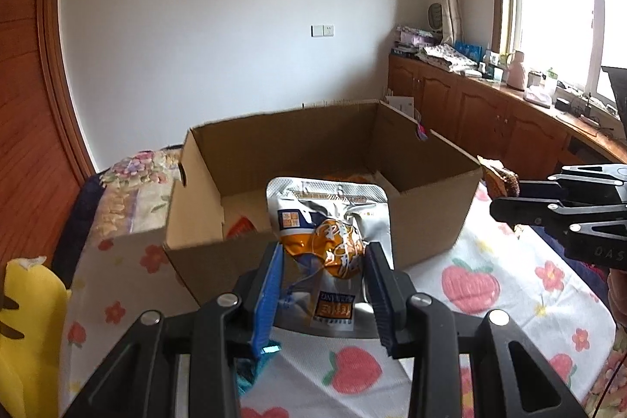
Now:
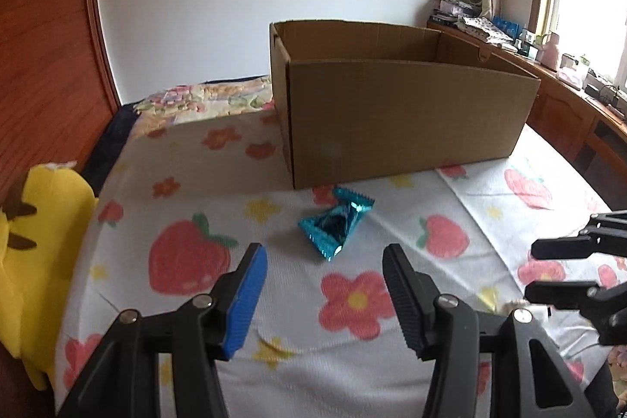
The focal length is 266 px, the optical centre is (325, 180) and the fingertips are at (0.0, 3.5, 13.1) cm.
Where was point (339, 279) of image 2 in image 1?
[250, 412]
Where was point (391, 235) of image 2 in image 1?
[297, 374]
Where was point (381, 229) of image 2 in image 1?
[289, 367]
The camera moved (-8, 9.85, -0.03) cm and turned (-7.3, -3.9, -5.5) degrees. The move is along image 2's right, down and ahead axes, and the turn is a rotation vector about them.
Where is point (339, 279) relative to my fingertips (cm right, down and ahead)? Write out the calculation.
In image 1: (250, 412)
Lens distortion: too large to triangulate
Depth by eye ≈ 18.2 cm
Right of the camera ≈ 1.0 cm
Down from the camera ≈ 7.1 cm
From the fingertips = (right, down, depth) − fingertips = (1.0, 7.1, 18.2) − (0.0, 3.5, 13.1) = (1.0, 3.6, 5.1) cm
Is that point where the fingertips would close? no
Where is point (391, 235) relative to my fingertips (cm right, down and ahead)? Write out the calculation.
In image 1: (297, 374)
Lens distortion: too large to triangulate
Depth by eye ≈ 21.3 cm
Right of the camera ≈ 5.5 cm
Down from the camera ≈ 4.6 cm
From the fingertips = (right, down, depth) − fingertips = (5.5, 4.6, 21.3) − (0.0, 3.5, 13.1) = (5.5, 1.1, 8.2) cm
Is that point where the fingertips would close? no
